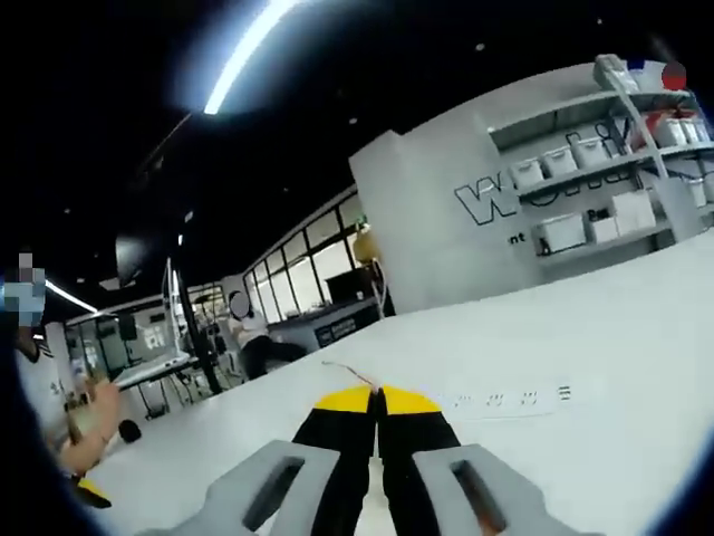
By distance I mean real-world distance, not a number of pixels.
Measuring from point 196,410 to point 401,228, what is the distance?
2.48m

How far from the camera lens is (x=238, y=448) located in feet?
0.79

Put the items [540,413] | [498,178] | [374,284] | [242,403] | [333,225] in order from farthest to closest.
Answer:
1. [333,225]
2. [374,284]
3. [498,178]
4. [242,403]
5. [540,413]

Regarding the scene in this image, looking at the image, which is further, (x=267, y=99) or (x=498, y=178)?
(x=498, y=178)

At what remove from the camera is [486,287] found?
125.6 cm

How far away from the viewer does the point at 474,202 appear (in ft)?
7.32

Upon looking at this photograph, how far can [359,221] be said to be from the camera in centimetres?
374.1

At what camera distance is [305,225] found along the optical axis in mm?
4565

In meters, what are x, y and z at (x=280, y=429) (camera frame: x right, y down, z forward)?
(-0.142, 0.239, 0.296)

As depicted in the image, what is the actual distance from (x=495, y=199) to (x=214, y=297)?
5.81 meters

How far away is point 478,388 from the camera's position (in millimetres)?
275

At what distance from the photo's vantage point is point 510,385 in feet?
0.80

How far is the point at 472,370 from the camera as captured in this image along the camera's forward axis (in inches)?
13.12

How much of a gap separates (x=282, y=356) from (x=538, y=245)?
2618 mm

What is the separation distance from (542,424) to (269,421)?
0.40 meters

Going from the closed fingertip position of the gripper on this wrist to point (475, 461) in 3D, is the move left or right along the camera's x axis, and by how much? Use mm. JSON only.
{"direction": "right", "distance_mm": 17}

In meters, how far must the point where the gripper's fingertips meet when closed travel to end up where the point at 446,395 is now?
0.21

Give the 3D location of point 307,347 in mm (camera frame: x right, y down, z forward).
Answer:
(-622, 689, 2195)

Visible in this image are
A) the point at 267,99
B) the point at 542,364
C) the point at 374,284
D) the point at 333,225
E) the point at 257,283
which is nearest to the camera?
the point at 542,364

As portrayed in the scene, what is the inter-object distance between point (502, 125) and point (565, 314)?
179.3 cm

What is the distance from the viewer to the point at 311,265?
15.109 feet

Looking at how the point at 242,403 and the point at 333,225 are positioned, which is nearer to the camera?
the point at 242,403

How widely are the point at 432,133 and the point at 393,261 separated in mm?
1622

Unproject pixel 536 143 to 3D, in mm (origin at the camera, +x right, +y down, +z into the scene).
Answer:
(1677, -1362, 1666)

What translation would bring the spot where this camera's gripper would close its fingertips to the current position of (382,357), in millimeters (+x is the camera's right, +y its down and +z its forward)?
(16, 137, 418)

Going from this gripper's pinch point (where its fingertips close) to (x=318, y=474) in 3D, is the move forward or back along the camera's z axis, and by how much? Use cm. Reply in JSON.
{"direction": "back", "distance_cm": 8.2}

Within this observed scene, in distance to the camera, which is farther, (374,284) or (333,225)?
(333,225)
